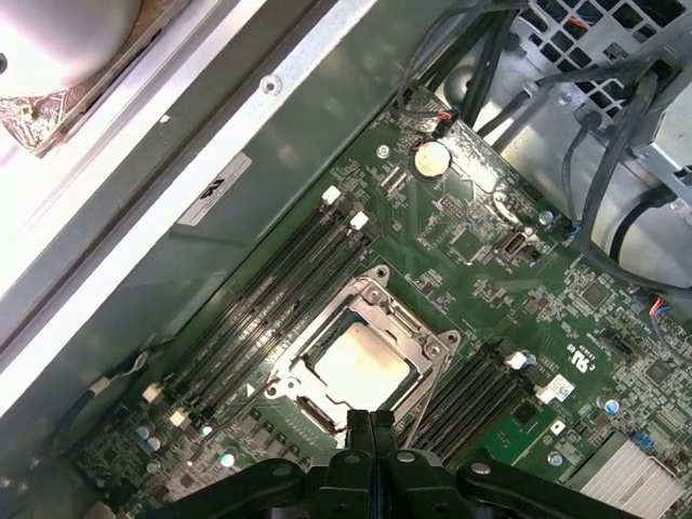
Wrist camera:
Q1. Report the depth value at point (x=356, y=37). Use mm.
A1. 120

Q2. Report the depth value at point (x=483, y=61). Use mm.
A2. 252

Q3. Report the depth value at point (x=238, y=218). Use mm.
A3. 184

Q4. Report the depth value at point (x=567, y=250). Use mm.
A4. 246

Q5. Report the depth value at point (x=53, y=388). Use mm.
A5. 162

